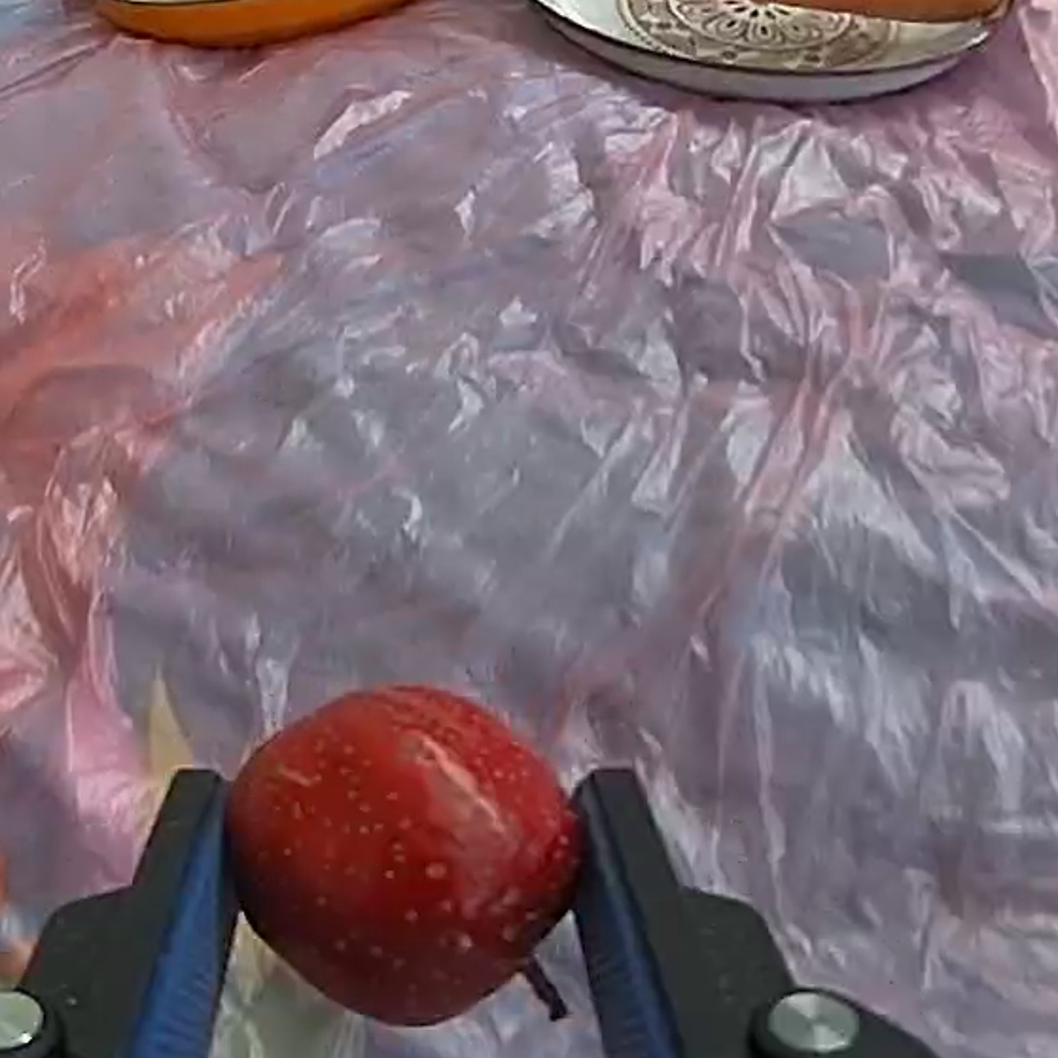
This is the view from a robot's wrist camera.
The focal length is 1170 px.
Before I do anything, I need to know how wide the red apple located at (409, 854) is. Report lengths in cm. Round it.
3 cm

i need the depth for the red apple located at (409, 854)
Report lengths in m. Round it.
0.10 m

